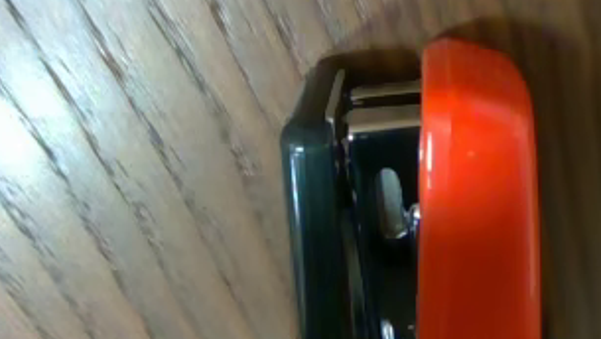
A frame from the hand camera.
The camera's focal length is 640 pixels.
What's the range from the camera to point (312, 332), in meters? Leave out the unit.
0.07
Find the distance between point (357, 326) and the camera. Give it in meters. Leave out the unit.
0.07
Quick sanity check: point (166, 300) more than 0.05 m out from the camera?
Yep
Not the pixel distance, the real one: how far is point (489, 304) from point (495, 77), in meters? Leave out the unit.
0.02
At what distance from the camera does point (489, 304) appear, in meters? Leave out the unit.
0.06
